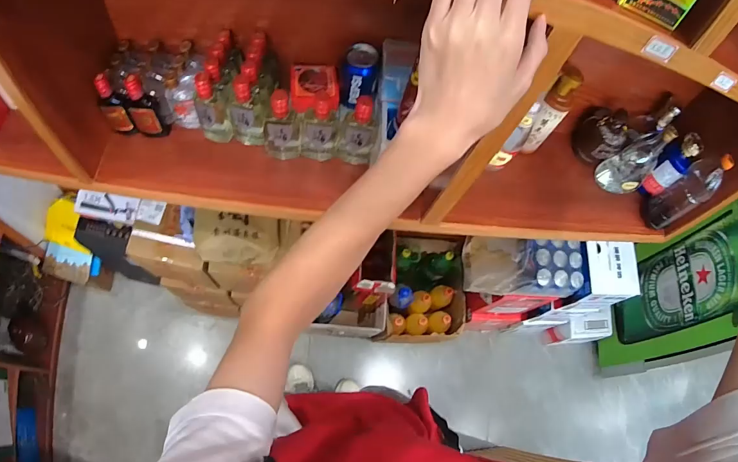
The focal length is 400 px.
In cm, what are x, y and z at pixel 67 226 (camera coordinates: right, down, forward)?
(-117.4, 3.1, 122.1)

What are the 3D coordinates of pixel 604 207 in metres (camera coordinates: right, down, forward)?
(0.540, -0.036, 0.792)

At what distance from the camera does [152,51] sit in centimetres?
59.4

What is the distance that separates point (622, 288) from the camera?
1.133 m

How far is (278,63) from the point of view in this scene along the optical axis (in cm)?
66.5

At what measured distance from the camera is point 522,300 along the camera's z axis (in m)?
1.230

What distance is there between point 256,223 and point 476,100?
2.413ft

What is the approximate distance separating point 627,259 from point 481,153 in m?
1.045

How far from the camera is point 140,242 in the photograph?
89.3cm

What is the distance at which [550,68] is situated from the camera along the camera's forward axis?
32.6 centimetres

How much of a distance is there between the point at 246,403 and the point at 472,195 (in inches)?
24.61

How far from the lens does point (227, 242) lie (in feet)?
2.831

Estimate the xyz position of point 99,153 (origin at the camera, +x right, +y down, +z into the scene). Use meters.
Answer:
(-0.526, -0.132, 0.628)

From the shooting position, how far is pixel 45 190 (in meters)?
1.917

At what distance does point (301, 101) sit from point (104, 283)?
1.399 m

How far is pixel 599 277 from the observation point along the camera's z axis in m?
1.125

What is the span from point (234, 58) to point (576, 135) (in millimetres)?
744
